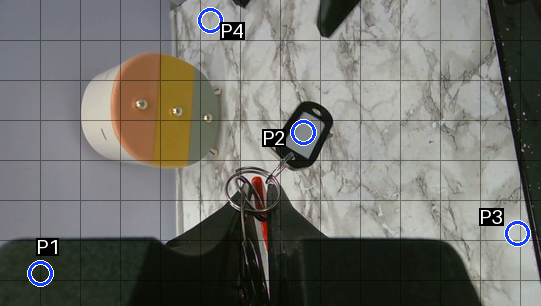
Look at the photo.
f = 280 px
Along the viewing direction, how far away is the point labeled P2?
144 millimetres.
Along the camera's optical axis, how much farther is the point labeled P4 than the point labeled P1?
698 millimetres.
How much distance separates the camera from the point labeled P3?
338 millimetres.
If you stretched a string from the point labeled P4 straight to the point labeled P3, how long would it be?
763 millimetres.
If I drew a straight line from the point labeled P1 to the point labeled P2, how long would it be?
123 millimetres.
